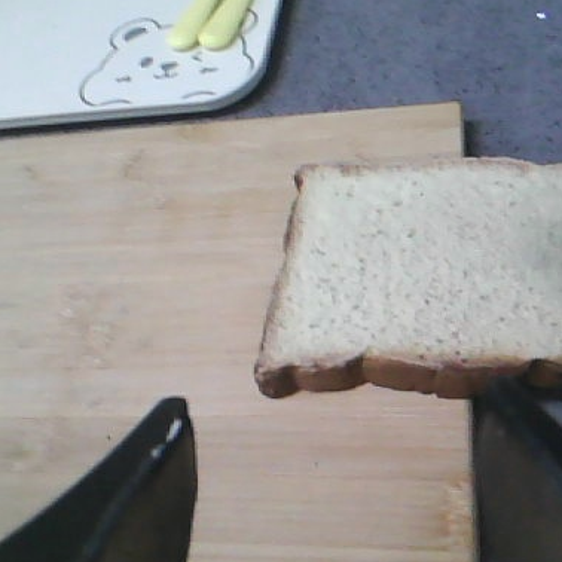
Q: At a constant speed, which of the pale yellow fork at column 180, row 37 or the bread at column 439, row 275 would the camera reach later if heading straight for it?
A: the pale yellow fork
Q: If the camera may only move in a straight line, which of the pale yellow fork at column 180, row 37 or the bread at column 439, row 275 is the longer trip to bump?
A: the pale yellow fork
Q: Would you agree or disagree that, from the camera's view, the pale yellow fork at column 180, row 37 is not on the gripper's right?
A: agree
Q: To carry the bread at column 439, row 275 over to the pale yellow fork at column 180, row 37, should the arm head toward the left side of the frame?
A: yes
